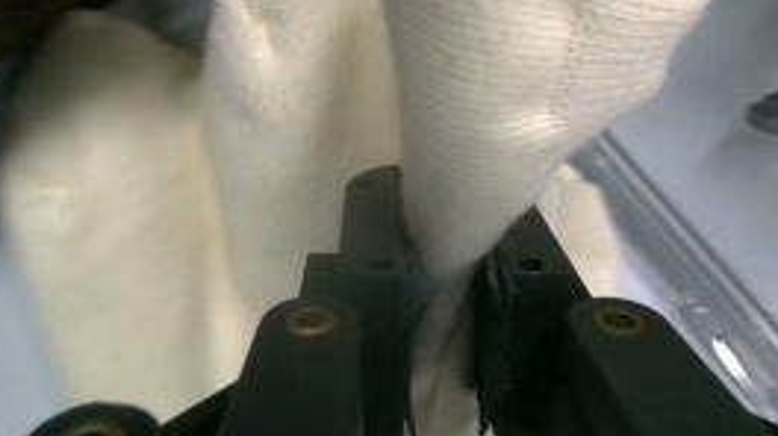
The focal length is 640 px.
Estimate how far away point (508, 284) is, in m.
0.073
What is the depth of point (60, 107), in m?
0.124
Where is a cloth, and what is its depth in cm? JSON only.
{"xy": [449, 22], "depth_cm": 6.8}
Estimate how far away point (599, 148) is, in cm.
15.2
